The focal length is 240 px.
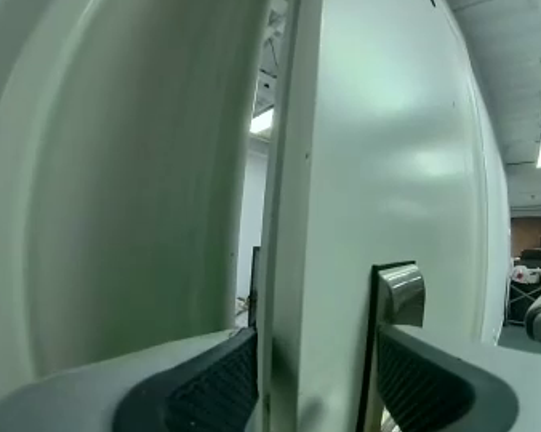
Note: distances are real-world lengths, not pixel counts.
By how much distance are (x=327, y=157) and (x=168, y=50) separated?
0.100m

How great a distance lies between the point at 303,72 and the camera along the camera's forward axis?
92mm

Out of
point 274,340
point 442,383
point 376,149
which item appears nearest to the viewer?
point 442,383

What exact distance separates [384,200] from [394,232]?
0.019m

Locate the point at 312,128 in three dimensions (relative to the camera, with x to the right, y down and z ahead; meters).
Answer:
(0.015, -0.033, 0.087)

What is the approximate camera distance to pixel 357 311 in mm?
99

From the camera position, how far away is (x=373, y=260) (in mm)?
106

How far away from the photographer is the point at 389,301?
0.101 metres

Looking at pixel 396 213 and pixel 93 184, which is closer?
pixel 93 184

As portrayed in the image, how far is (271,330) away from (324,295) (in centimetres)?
2.4

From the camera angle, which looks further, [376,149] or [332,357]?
[376,149]

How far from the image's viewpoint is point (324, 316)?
88 mm

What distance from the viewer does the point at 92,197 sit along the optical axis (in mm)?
93

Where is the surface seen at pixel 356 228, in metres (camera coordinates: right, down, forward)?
(0.037, 0.005, 0.100)

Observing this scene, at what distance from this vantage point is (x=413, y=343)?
0.067 metres

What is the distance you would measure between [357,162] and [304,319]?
2.75 inches

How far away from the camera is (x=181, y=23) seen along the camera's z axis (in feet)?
0.364

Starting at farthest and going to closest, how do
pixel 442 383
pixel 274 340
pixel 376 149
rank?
pixel 376 149, pixel 274 340, pixel 442 383

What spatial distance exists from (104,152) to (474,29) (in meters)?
1.929

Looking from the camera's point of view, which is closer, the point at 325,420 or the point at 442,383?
the point at 442,383

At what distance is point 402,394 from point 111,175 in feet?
0.469

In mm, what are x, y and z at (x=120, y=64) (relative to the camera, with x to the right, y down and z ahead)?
(-71, -68, 95)

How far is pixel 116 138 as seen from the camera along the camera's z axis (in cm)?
9.8
